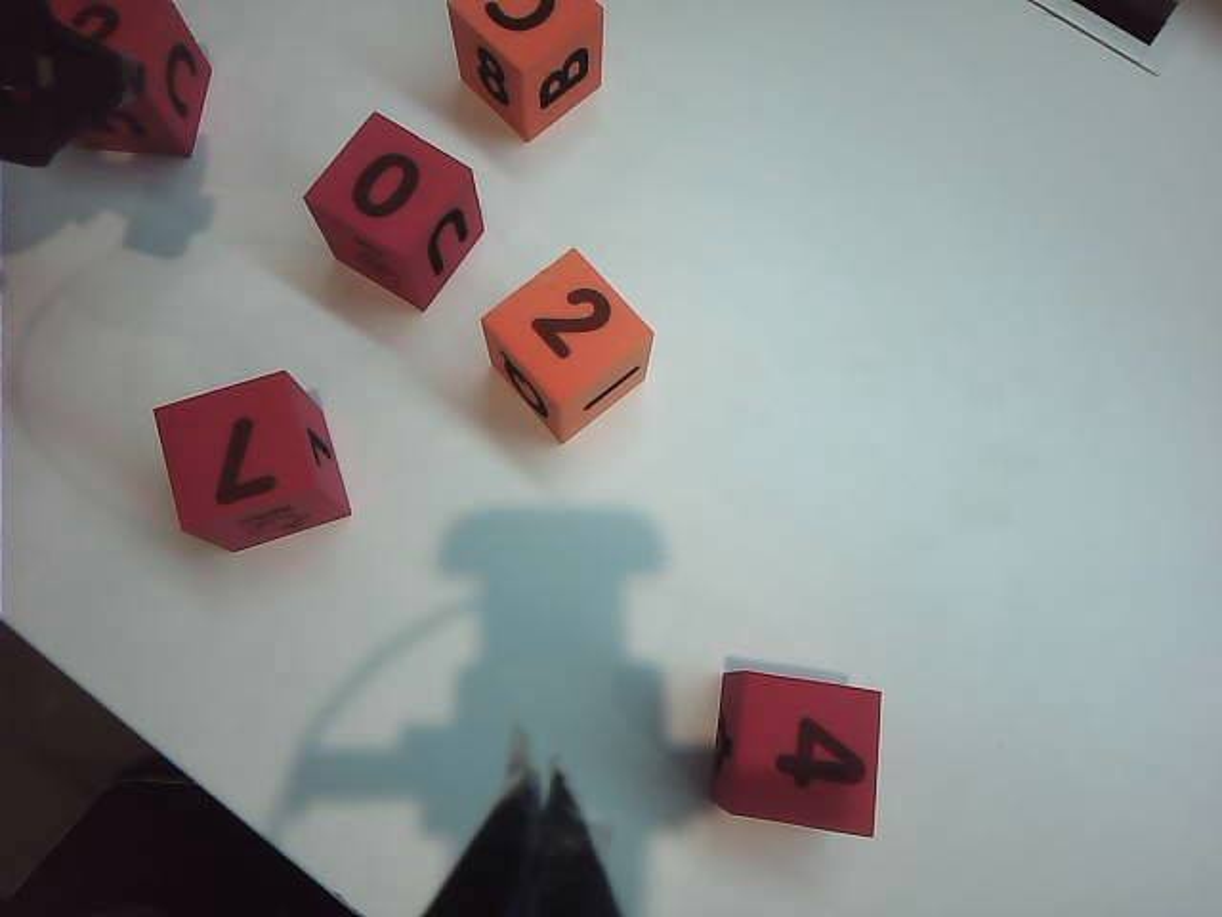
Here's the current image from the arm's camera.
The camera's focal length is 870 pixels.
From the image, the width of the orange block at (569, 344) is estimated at 6 centimetres.
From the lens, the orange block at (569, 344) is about 35 centimetres away.
